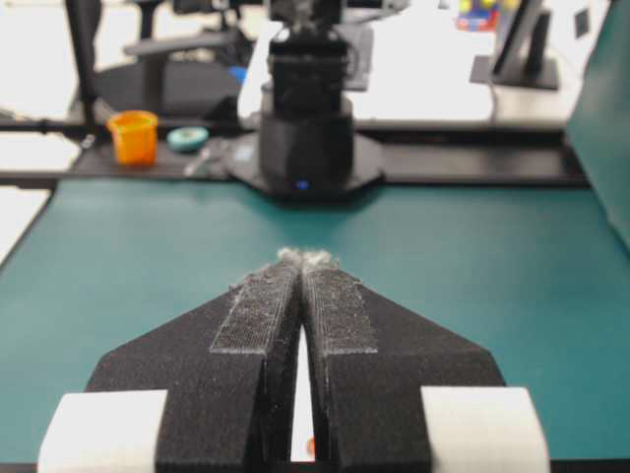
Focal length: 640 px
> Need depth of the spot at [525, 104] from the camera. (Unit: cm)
103.5 cm
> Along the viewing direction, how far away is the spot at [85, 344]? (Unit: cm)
54.4 cm
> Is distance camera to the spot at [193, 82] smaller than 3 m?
yes
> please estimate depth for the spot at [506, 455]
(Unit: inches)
3.0 in
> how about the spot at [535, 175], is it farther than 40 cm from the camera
yes
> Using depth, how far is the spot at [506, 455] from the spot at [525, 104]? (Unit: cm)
104.4 cm
